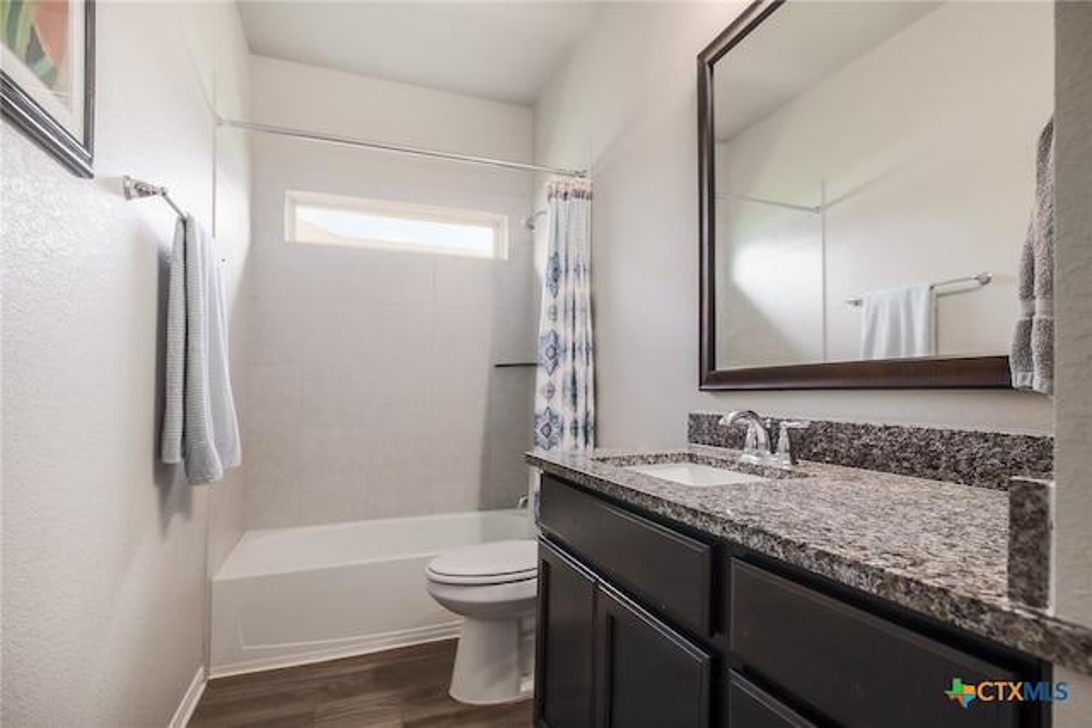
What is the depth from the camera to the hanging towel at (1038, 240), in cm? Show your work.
Edge pixels: (1047, 122), (1043, 395)
Physical size across the line of sight ~ 33.0 cm
Size in the image = sqrt((1047 - 1043)**2 + (395 - 122)**2) = 273 px
Focal length ~ 530 px
Depth = focal length * physical size / size in the image = 530 * 33.0 / 273 = 64.1 cm
